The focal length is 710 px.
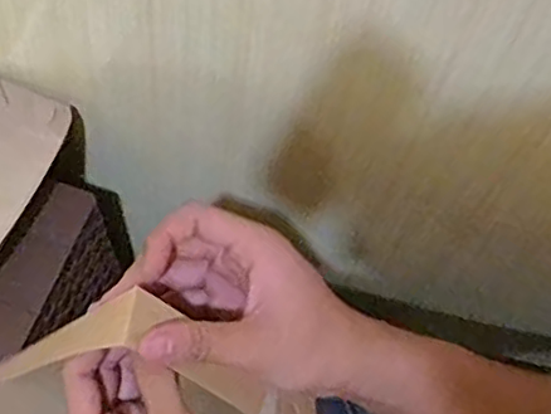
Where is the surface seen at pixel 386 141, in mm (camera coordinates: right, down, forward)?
(80, -49, 539)

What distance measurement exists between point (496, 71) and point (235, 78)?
6.94 inches

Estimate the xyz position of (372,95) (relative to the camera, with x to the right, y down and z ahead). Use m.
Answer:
(0.065, -0.078, 0.497)

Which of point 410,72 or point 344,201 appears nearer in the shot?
point 410,72

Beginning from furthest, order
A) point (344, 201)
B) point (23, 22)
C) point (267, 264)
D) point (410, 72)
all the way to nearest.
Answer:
point (344, 201) > point (23, 22) > point (410, 72) > point (267, 264)

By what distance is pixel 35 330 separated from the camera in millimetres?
547

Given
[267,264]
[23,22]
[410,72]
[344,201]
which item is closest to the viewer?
[267,264]

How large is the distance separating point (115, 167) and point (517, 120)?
1.178 ft

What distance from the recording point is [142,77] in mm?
542

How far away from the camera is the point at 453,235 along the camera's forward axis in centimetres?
61.8

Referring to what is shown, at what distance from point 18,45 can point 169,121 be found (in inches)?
5.43

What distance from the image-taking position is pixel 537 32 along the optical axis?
417mm

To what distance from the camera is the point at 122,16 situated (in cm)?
49.3

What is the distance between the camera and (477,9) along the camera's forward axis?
0.41 meters

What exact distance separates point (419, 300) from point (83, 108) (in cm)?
35.9

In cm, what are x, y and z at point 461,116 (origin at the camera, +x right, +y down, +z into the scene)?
(12.2, -6.2, 49.3)

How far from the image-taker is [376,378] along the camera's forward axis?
40.8 centimetres

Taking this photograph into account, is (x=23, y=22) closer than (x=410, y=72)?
No

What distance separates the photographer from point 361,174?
1.905 ft

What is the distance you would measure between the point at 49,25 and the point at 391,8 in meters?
0.26

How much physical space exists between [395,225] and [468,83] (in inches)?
7.42

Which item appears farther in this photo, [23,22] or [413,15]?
[23,22]

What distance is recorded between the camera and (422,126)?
51.4cm
